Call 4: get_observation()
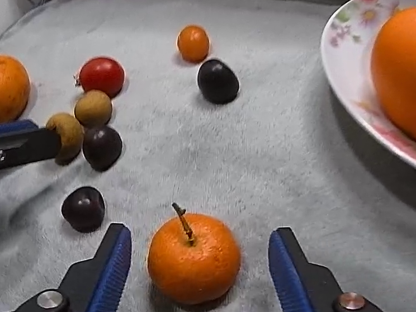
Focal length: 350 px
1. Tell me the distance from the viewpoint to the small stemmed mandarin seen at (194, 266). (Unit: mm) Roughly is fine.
The small stemmed mandarin seen at (194, 266) sits about 120 mm away.
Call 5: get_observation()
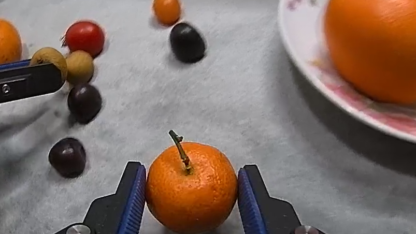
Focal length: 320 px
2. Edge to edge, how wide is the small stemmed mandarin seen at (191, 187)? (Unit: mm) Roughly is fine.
35 mm or so.
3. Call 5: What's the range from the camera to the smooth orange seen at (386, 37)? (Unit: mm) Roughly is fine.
Close to 123 mm.
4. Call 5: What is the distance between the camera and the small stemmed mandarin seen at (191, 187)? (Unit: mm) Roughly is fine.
Maybe 110 mm.
